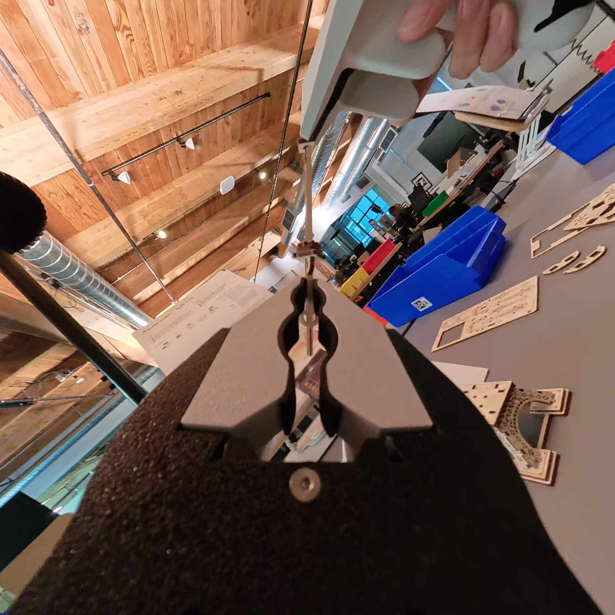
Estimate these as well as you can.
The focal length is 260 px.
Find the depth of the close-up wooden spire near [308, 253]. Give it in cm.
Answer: 13.2 cm
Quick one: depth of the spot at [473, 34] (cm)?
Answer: 14.0 cm
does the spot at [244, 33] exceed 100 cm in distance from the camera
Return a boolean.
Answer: True
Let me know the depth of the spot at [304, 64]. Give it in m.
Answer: 3.541 m
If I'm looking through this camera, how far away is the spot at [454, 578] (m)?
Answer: 0.040 m
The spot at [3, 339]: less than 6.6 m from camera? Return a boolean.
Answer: True
